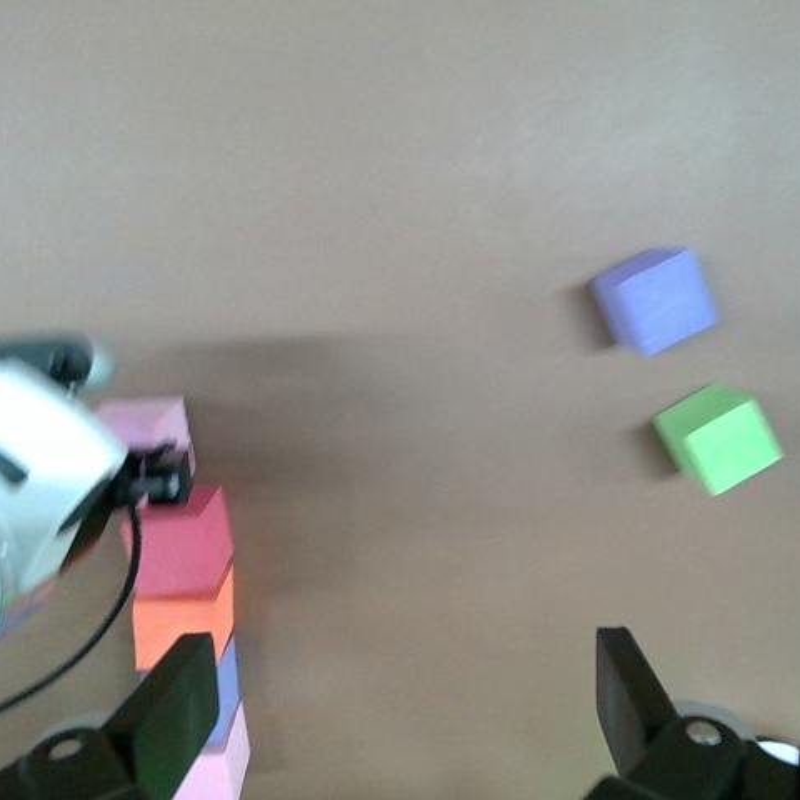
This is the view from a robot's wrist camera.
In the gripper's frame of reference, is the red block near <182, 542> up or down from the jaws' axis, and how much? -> 3.1 in down
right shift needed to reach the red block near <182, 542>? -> No
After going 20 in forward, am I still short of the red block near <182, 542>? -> No
